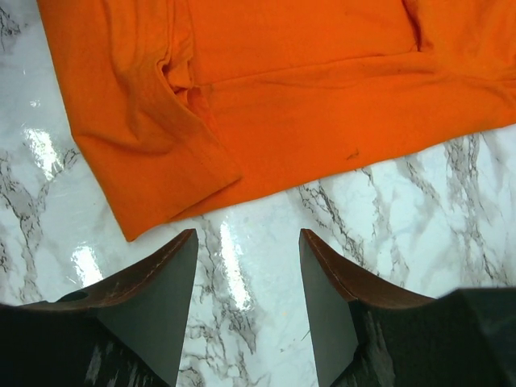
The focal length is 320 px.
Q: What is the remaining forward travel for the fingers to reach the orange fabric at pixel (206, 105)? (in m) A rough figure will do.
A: 0.12 meters ahead.
